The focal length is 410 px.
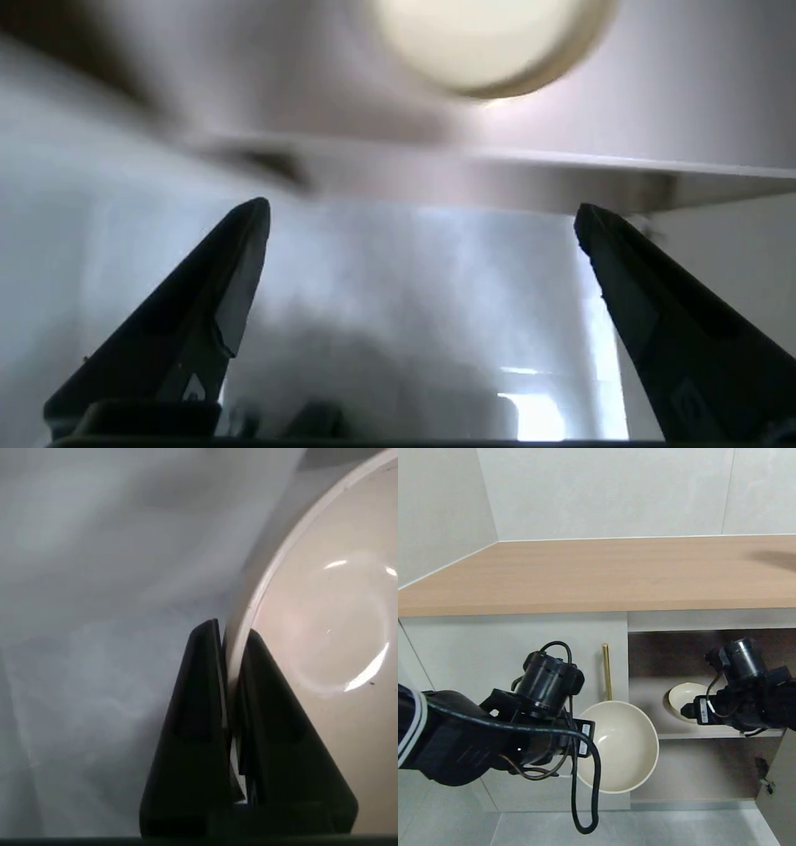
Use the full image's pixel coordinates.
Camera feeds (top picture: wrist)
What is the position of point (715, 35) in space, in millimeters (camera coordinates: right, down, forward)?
(205, -120, 259)

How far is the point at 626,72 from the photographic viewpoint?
0.27 meters

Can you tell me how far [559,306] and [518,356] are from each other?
0.334ft

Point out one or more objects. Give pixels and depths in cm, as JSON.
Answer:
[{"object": "small cream dish", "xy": [491, 37], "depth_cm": 27.9}]

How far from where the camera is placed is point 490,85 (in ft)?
0.92

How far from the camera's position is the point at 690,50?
261 mm

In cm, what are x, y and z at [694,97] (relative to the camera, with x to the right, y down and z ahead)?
(19.1, -8.0, 25.9)

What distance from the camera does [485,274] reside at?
2.143 feet

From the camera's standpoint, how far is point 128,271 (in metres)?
0.72

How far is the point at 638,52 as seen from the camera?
266 millimetres

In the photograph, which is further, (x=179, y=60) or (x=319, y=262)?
(x=319, y=262)

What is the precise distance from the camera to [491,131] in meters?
0.28

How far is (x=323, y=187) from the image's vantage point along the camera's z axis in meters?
0.58

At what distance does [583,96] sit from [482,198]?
0.980ft

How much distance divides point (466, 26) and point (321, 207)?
0.46 metres

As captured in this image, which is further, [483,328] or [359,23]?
[483,328]

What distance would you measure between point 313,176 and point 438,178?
17.3 centimetres
